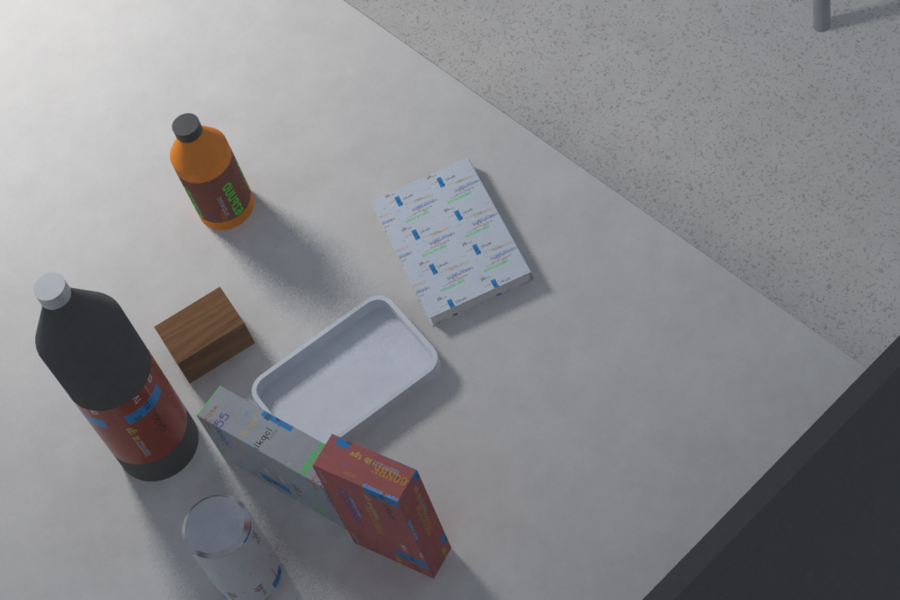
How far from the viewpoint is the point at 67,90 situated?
2.153 meters

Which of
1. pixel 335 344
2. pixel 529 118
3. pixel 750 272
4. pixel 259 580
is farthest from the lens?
pixel 529 118

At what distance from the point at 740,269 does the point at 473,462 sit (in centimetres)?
98.2

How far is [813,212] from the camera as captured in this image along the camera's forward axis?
8.797 ft

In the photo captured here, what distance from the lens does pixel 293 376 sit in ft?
6.148

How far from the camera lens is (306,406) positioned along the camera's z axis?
1852 mm

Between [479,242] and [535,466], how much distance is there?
270 mm

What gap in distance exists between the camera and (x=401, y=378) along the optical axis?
1.849m

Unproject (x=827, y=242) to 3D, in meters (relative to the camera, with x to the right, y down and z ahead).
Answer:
(0.563, -0.086, 2.649)

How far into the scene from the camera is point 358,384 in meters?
1.854

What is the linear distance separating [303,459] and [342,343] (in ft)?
0.674

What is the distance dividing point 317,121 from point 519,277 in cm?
34.4

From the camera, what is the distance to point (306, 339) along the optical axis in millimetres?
1899

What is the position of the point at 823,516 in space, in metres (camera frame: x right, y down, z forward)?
(0.351, 0.204, 1.670)

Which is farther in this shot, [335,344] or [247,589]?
[335,344]

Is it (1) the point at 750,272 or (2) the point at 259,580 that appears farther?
(1) the point at 750,272

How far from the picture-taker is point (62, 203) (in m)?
2.061

